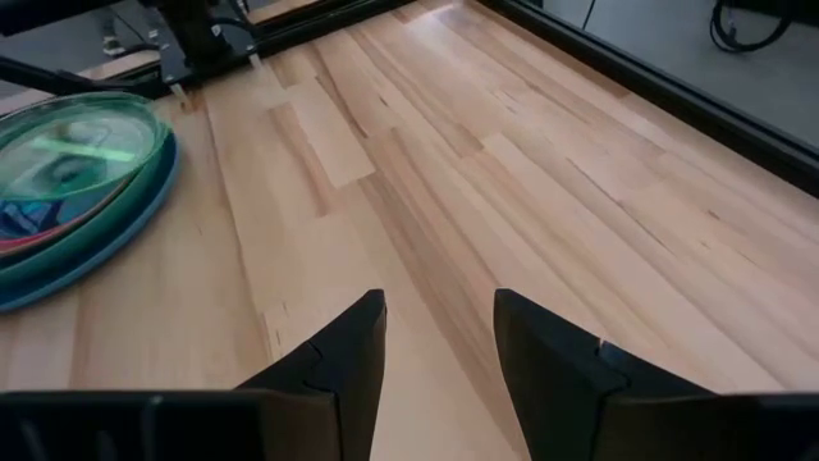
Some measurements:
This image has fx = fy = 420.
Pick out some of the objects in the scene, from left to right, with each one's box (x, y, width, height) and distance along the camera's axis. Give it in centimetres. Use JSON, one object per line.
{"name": "blue plastic plate", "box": [0, 140, 179, 172], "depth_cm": 33.0}
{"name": "green plastic plate", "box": [0, 92, 168, 109], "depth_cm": 44.4}
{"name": "green plastic plate", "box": [0, 155, 163, 133], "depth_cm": 33.8}

